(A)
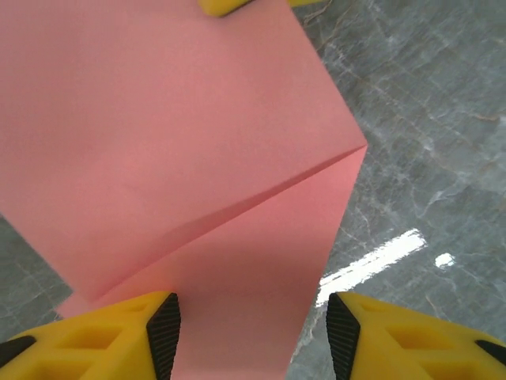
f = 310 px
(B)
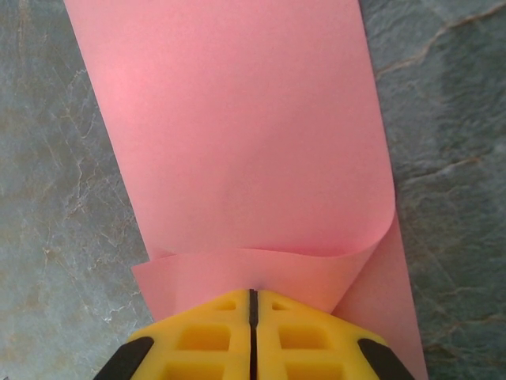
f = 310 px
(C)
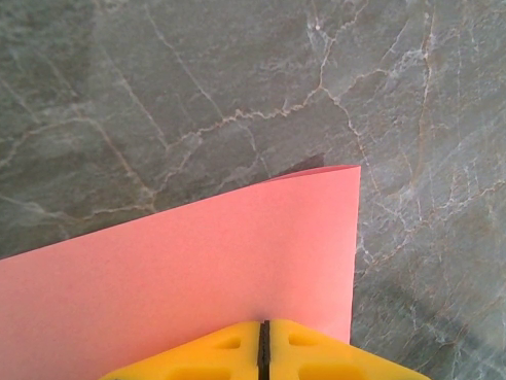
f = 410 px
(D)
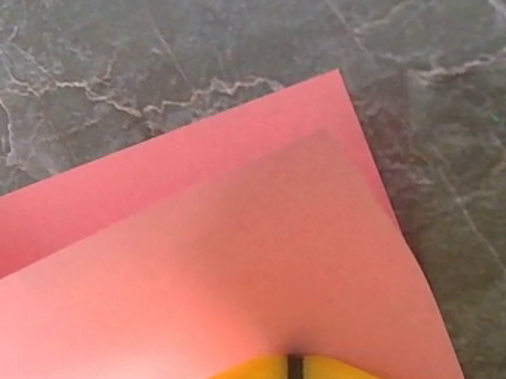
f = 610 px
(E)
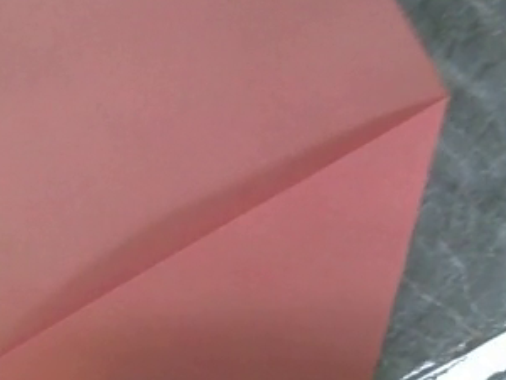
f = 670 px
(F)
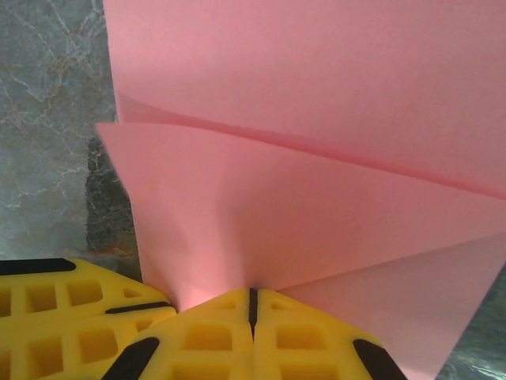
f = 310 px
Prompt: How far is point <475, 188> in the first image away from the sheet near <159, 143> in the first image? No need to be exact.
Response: 130 millimeters

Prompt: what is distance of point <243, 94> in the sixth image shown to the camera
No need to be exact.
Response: 69 millimeters

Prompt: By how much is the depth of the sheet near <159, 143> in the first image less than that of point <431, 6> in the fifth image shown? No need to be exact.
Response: 46 millimeters

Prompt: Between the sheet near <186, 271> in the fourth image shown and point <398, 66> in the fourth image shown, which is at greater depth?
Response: The sheet near <186, 271> in the fourth image shown

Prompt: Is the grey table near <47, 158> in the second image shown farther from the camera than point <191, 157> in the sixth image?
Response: Yep

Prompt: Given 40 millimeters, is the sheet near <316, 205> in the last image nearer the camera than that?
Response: Nope

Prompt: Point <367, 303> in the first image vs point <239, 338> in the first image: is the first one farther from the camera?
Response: Nope

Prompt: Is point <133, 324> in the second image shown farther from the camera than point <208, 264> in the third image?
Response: Yep

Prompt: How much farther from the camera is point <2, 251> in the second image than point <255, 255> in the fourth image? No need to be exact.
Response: 200 millimeters

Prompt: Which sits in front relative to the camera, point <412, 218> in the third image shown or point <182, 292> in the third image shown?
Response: Point <182, 292> in the third image shown

